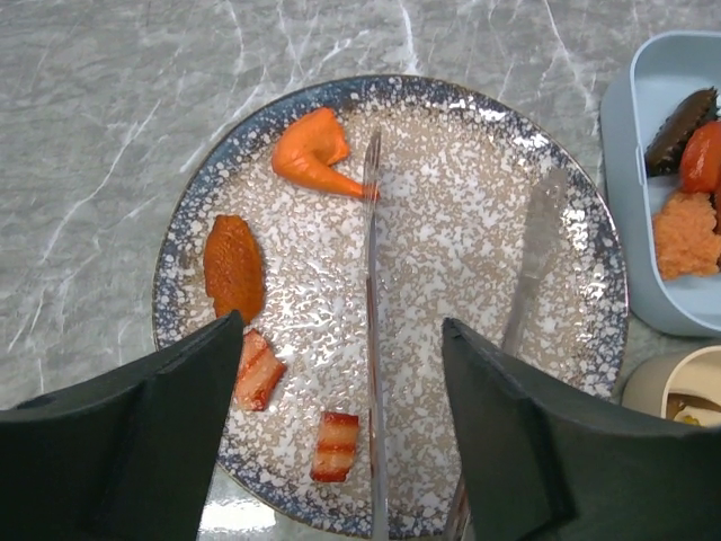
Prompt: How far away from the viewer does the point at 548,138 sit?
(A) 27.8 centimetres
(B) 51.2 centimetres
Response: A

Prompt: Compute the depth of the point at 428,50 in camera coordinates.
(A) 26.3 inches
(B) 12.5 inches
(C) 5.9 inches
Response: B

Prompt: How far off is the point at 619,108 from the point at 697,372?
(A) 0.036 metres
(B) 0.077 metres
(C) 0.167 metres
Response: C

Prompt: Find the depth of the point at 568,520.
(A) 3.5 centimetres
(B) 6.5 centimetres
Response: B

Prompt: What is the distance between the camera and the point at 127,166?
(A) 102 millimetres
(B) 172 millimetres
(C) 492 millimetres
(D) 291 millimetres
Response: D

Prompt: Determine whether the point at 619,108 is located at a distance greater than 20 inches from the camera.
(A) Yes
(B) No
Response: B

